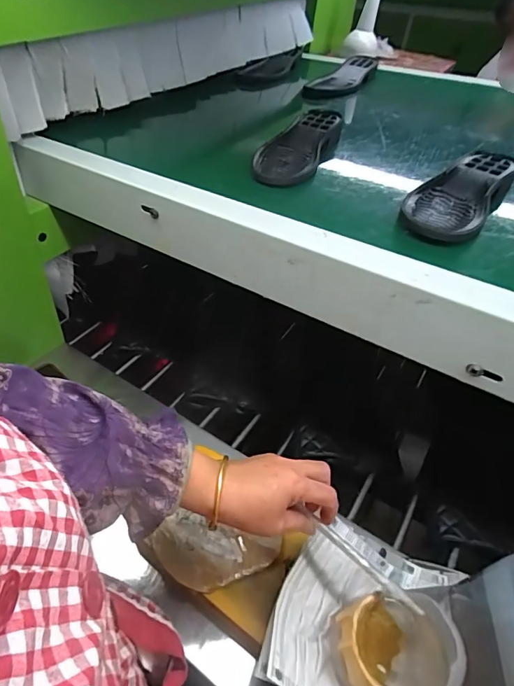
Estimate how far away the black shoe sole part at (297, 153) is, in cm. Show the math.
Endpoints: (257, 182), (342, 115)
Actual size ≈ 14.6 cm
Apparent size = sqrt((342 - 257)^2 + (182 - 115)^2) = 108 px
Focal length ≈ 430 px
Distance = focal length * actual size / apparent size = 430 * 14.6 / 108 = 58.1 cm
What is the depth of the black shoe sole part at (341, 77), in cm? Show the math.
Endpoints: (311, 100), (377, 59)
Actual size ≈ 15.5 cm
Apparent size = sqrt((377 - 311)^2 + (100 - 59)^2) = 78 px
Distance = focal length * actual size / apparent size = 430 * 15.5 / 78 = 85.4 cm
